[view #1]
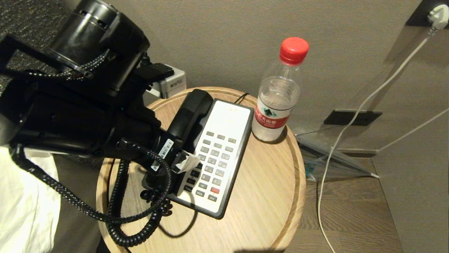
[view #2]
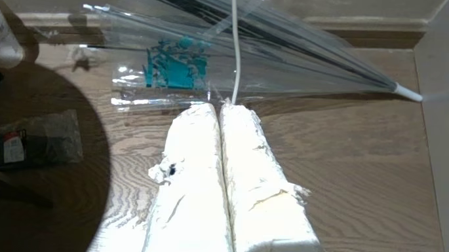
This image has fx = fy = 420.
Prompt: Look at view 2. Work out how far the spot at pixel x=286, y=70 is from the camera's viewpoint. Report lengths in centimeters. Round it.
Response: Around 73 cm

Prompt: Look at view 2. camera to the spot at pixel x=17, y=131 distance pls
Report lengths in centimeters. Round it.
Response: Around 76 cm

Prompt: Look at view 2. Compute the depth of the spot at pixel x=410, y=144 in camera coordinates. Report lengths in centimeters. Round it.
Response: Around 80 cm

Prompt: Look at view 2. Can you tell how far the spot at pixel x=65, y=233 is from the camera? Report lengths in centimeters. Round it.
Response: Around 71 cm

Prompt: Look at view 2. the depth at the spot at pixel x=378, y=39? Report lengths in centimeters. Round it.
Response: Around 85 cm

